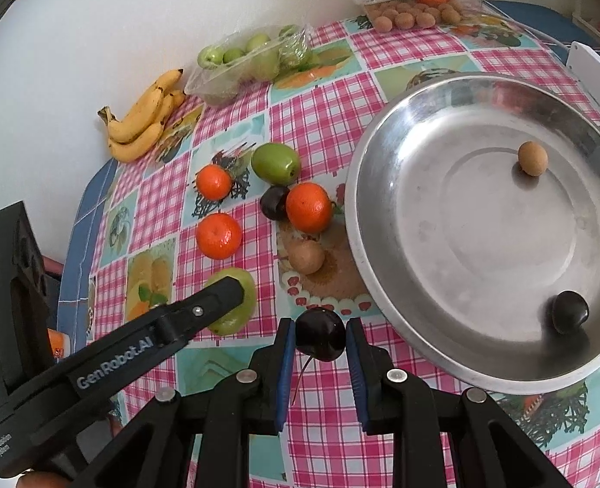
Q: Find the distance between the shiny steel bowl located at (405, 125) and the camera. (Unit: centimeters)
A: About 18.1 cm.
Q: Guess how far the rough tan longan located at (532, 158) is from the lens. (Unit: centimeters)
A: About 12.8 cm.
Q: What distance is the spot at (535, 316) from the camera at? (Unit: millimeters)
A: About 115 mm.
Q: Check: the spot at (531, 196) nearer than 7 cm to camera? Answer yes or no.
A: No.
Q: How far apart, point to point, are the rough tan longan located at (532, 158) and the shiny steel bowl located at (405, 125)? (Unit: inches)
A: About 4.0 in.
